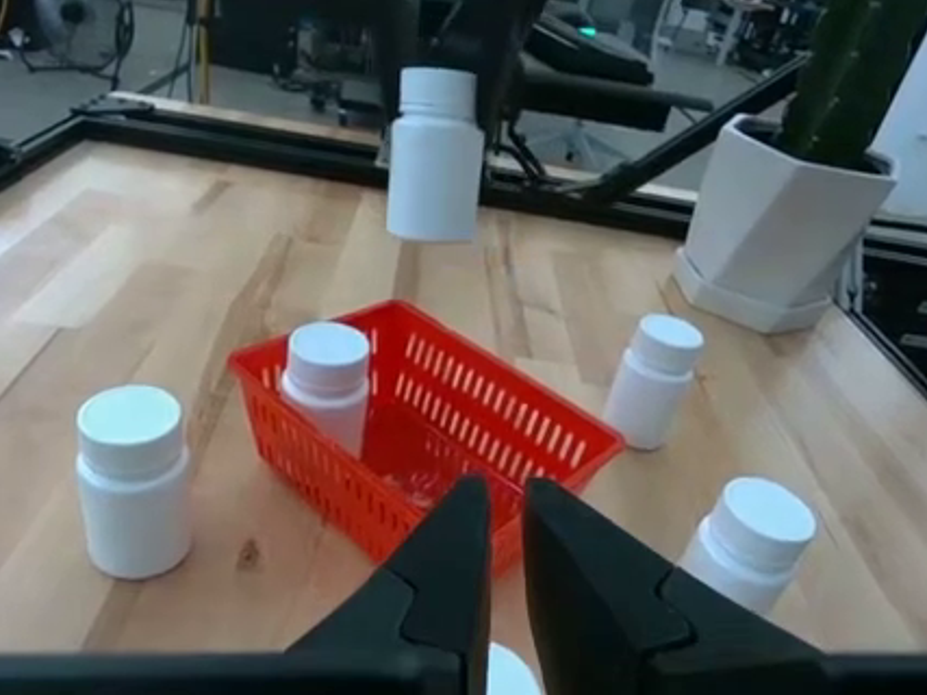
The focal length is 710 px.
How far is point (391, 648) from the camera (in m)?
0.058
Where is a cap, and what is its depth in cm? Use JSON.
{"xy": [131, 413], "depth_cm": 25.4}
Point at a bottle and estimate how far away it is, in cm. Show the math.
Position in the image: (652, 378)
Edge pixels: (620, 367), (681, 394)
Size in the image = √((681 - 620)² + (394 - 367)²) = 67 px
Real size ≈ 3.6 cm
Depth = focal length × real size / size in the image = 710 × 3.6 / 67 = 38.1 cm
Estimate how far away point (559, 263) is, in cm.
61.5
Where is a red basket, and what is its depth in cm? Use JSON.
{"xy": [465, 418], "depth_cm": 37.2}
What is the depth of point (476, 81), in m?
0.289
